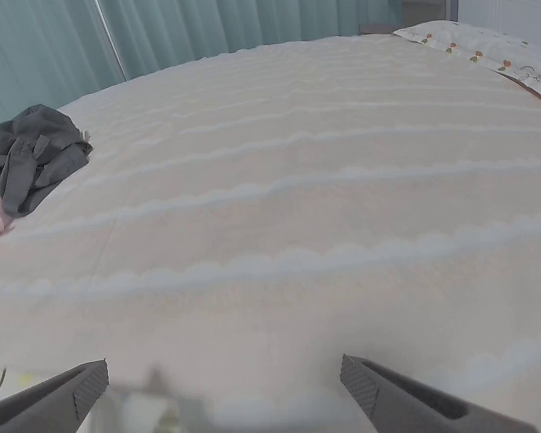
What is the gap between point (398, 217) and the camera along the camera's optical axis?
165 millimetres

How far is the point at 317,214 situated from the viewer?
0.172 meters

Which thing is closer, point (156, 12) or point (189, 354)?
point (189, 354)

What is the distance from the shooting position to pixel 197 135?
0.979ft

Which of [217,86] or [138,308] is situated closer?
[138,308]

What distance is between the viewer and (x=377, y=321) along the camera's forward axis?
0.377ft

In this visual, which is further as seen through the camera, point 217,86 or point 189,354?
point 217,86

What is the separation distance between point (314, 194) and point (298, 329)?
0.337 feet

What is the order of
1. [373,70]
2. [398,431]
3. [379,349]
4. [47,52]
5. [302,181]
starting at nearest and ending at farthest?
[398,431] < [379,349] < [302,181] < [373,70] < [47,52]

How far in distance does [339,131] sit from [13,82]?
184.9 cm

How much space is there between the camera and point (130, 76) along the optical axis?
3.706ft

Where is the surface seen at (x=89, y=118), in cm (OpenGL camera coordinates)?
(-46.7, 27.8, -53.7)

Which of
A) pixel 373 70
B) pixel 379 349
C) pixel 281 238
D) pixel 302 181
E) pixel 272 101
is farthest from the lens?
pixel 373 70

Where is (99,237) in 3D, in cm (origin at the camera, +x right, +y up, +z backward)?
(-14.2, -1.5, -17.8)

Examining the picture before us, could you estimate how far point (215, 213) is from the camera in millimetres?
182

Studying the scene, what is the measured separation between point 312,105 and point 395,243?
0.789 ft

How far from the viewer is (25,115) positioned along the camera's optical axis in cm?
30.8

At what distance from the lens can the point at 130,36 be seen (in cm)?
99.8

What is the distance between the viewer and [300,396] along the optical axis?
0.302ft

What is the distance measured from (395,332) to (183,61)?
1444mm

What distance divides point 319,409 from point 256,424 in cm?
2.7

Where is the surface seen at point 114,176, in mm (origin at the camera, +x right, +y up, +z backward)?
(-178, 50, -253)

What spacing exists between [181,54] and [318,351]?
1.439 metres
